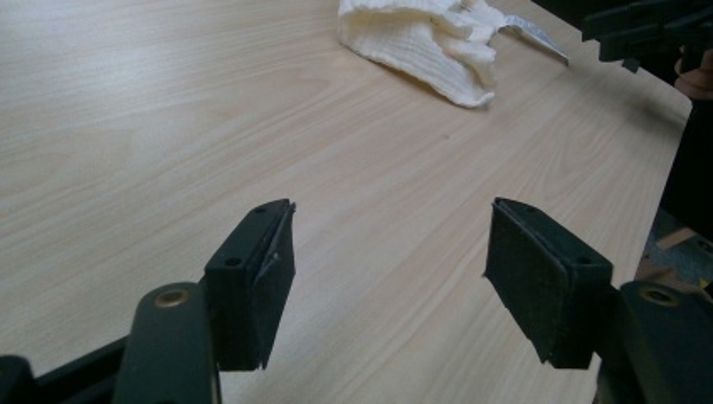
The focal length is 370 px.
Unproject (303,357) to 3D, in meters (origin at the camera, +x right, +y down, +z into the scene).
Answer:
(-0.022, 0.064, 0.151)

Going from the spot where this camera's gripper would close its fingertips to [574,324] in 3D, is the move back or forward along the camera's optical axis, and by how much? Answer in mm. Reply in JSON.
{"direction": "back", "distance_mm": 42}

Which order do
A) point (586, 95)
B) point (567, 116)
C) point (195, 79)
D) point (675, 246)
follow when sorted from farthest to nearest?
1. point (675, 246)
2. point (586, 95)
3. point (567, 116)
4. point (195, 79)

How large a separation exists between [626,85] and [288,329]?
0.48m

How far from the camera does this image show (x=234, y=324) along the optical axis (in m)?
0.07

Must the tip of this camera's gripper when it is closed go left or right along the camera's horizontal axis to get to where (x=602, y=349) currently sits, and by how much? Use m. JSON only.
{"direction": "right", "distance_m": 0.037}

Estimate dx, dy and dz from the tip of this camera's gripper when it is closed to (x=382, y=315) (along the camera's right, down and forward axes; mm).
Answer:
(3, 46, 58)

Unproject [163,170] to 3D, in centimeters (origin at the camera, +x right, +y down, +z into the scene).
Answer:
(-9.8, -1.6, 18.5)

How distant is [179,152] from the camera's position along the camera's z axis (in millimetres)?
194

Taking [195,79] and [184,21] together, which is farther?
[184,21]

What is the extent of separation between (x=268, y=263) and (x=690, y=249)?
1777mm

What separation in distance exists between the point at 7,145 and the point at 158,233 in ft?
0.28

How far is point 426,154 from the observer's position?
249mm

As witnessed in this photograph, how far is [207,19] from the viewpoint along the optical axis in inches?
10.80

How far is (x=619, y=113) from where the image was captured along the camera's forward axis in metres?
0.37

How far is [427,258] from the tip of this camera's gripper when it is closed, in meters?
0.09

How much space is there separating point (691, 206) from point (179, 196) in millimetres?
1597

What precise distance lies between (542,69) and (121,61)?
38.2 cm

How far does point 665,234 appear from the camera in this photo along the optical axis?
129.4 centimetres

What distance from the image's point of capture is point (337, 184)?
8.32 inches

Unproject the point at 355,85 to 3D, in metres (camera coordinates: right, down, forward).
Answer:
(-0.001, -0.088, 0.275)

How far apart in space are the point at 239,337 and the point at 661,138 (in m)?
0.45

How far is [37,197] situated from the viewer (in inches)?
6.26

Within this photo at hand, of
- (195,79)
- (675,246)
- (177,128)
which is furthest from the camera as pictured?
(675,246)

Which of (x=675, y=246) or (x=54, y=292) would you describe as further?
(x=675, y=246)

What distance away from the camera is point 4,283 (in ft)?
0.45

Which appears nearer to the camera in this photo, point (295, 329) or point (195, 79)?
point (295, 329)
